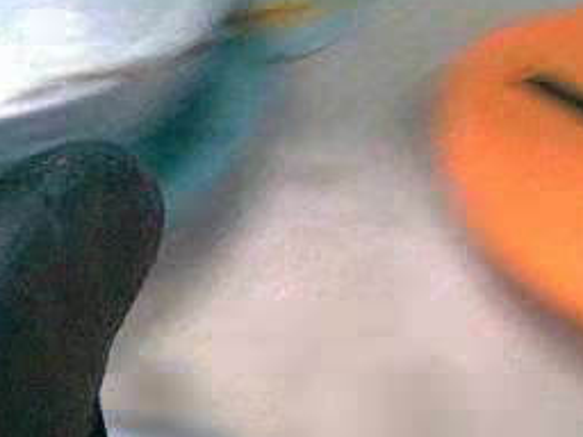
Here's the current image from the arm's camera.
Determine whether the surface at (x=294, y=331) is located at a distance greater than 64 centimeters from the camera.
No
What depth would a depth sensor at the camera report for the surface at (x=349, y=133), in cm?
36
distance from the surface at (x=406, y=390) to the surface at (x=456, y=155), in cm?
10
